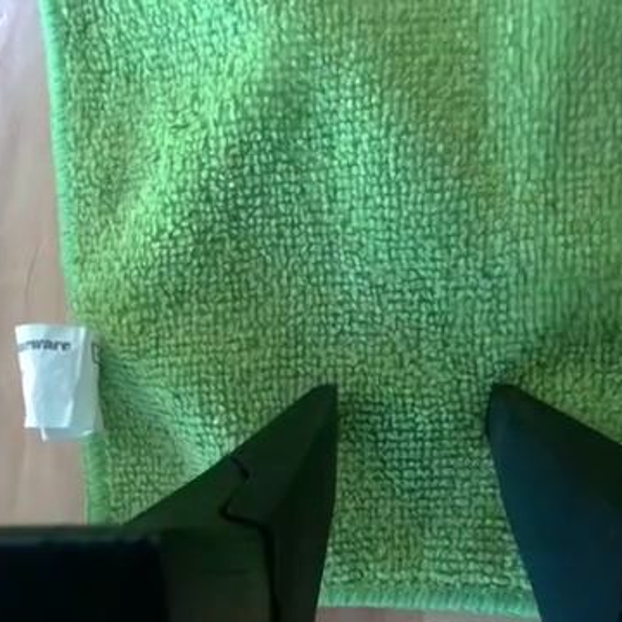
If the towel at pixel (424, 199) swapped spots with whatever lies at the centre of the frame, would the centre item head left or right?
right
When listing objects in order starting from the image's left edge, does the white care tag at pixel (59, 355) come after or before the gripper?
before
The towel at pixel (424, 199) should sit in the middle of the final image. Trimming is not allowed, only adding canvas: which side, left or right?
right
